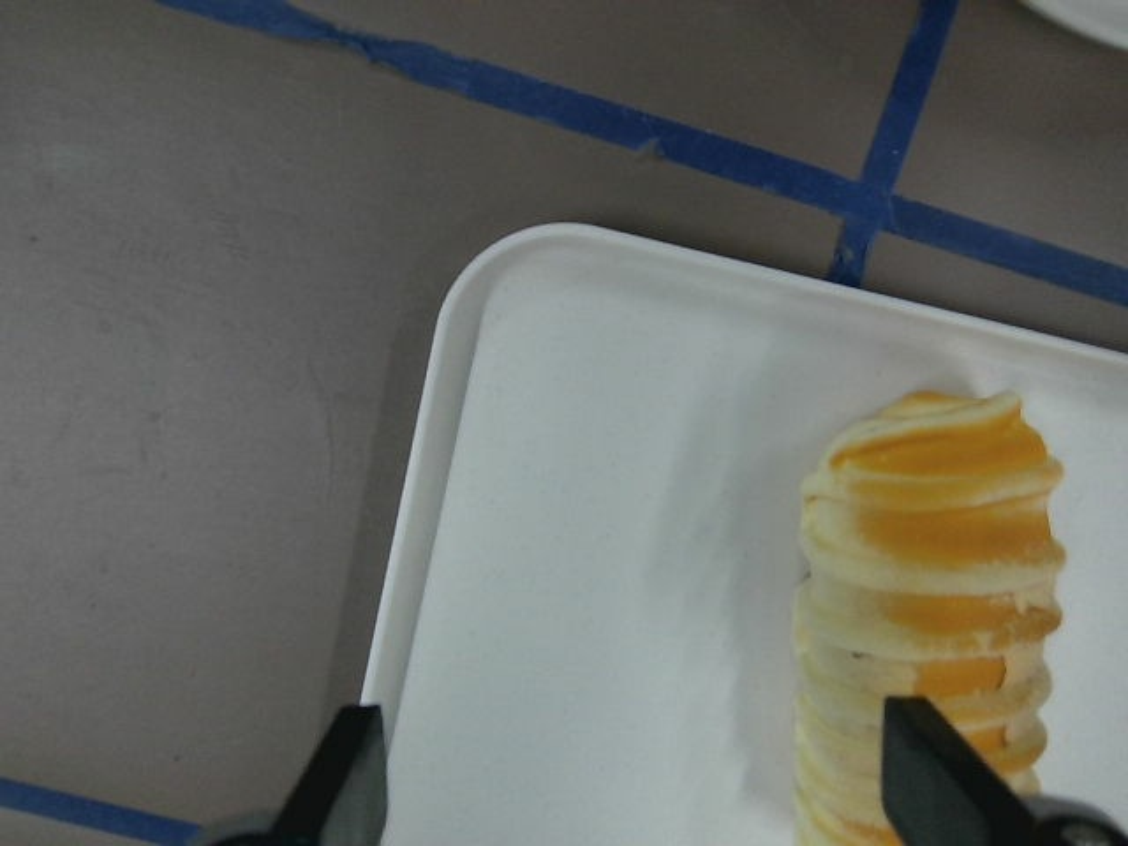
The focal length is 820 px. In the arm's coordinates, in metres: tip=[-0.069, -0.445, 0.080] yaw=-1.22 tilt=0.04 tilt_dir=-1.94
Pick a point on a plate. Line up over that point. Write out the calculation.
Plate: pixel (582, 674)
Going straight down, the gripper lands at: (599, 582)
Error right in the image ≈ -0.005 m
Error up in the image ≈ -0.028 m
Image right, in the arm's axes = (cos(yaw), sin(yaw)) = (cos(-1.22), sin(-1.22)) = (0.344, -0.939)
Image up, in the arm's axes = (-sin(yaw), cos(yaw)) = (0.939, 0.344)
Move = error right * image right + error up * image up = -0.005 * (0.344, -0.939) + (-0.028) * (0.939, 0.344) = (-0.028, -0.005) m
New position = tip + move = (-0.069, -0.445) + (-0.028, -0.005) = (-0.097, -0.450) m
Length of the move = sqrt((-0.028)^2 + (-0.005)^2) = 0.028 m
Lined up already (within 0.02 m)? 0.028 >= 0.02, so no
